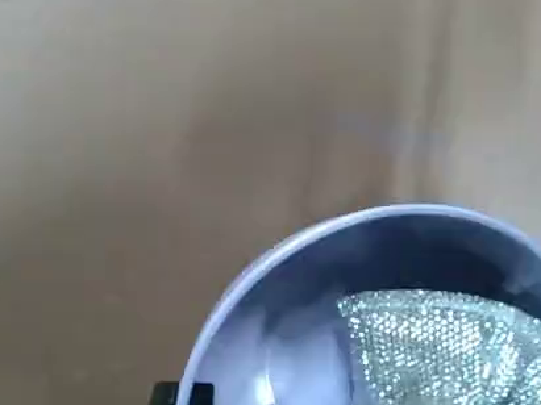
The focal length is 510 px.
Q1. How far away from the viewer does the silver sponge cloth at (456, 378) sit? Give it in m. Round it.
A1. The z-distance from the camera to the silver sponge cloth at (456, 378) is 0.17 metres.

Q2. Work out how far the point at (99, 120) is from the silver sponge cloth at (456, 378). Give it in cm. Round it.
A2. A straight line from the point at (99, 120) to the silver sponge cloth at (456, 378) would be 15 centimetres long.

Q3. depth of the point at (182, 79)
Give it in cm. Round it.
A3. From the viewpoint of this photo, the point at (182, 79) is 18 centimetres away.

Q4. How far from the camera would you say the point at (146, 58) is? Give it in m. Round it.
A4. Seen from the camera, the point at (146, 58) lies at a depth of 0.18 metres.

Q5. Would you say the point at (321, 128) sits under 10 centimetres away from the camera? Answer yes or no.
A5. no

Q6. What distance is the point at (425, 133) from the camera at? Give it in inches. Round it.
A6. The estimated depth of the point at (425, 133) from the camera is 8 inches.

